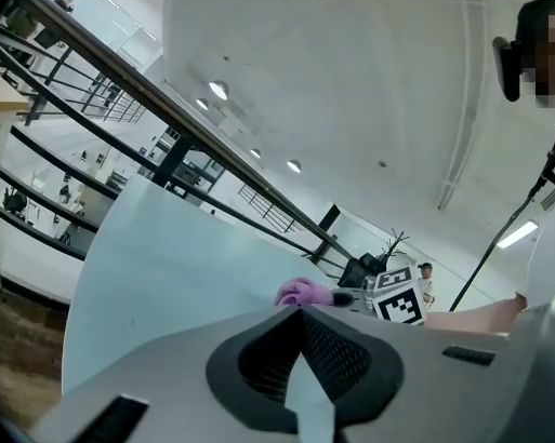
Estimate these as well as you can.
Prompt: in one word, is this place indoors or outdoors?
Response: indoors

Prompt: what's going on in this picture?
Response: a tilted wide-angle view past a gripper's dark fingertips shows a pale table with a crumpled purple item and a black-and-white patterned marker cube, with railings and a white ceiling with lights behind.

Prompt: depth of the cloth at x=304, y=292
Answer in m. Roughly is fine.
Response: 0.3 m

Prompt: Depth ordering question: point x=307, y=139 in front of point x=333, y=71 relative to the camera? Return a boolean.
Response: false

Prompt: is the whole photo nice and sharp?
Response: no, it's a bit soft and distorted by the wide-angle lens.

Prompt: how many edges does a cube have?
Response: a cube has twelve edges.

